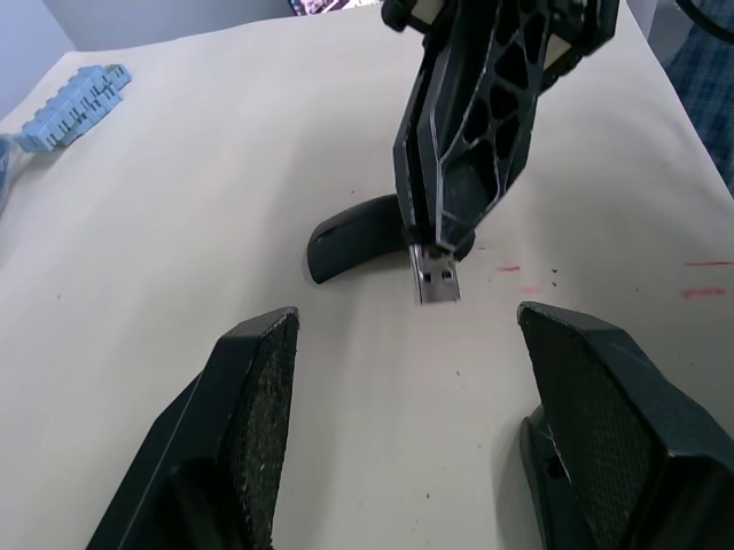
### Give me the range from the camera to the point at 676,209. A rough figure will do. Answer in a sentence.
I'd estimate 0.27 m.

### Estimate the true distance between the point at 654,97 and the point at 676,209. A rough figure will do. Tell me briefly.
Roughly 0.12 m in a straight line.

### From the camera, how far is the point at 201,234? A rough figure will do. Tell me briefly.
0.36 m or so.

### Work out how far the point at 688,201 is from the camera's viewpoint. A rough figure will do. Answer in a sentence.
It's 0.27 m away.

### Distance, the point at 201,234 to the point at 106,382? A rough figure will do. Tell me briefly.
0.13 m or so.

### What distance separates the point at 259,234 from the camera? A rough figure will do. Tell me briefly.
Close to 0.34 m.

